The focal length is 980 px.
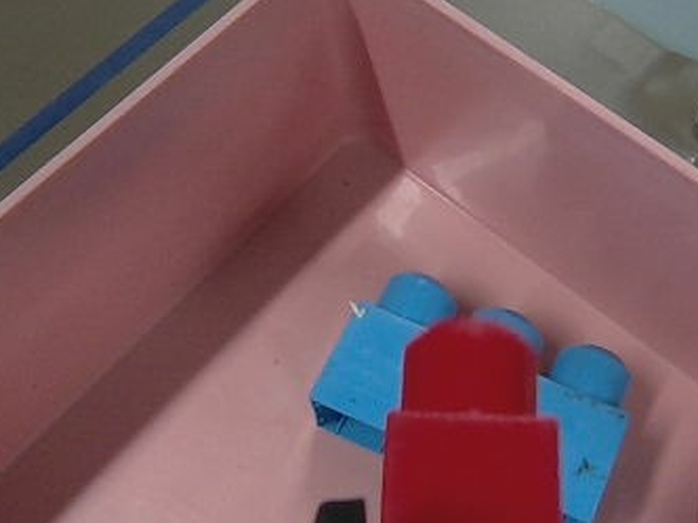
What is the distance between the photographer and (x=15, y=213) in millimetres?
273

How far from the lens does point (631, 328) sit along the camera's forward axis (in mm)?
347

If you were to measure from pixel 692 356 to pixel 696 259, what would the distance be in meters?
0.056

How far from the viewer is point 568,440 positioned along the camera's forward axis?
0.304 meters

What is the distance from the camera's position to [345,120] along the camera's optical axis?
15.02 inches

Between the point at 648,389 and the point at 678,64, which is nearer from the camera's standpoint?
the point at 648,389

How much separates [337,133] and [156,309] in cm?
9.6

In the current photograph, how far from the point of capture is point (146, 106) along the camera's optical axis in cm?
28.7

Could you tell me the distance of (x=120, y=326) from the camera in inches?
13.76

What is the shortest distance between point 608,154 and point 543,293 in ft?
0.293

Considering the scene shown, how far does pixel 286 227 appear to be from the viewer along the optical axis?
1.242 feet

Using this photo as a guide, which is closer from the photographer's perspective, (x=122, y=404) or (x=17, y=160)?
(x=122, y=404)

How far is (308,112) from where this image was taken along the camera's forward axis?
1.176ft

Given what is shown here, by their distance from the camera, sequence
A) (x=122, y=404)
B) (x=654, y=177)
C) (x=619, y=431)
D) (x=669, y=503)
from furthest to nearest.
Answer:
(x=122, y=404) → (x=669, y=503) → (x=619, y=431) → (x=654, y=177)

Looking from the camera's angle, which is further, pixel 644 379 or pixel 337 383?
pixel 644 379

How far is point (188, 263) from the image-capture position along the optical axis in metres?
0.357

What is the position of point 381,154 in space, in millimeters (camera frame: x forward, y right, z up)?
(388, 13, 43)

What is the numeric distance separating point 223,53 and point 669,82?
0.196 meters

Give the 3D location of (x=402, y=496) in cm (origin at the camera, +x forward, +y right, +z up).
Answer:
(15.2, 0.8, -3.6)

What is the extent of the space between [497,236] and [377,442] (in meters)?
0.091

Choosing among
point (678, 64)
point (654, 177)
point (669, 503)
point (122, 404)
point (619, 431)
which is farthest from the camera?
point (678, 64)

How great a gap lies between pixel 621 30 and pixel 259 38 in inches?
7.04

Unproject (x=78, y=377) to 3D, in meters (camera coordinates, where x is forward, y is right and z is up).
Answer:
(0.348, -0.091, -0.039)
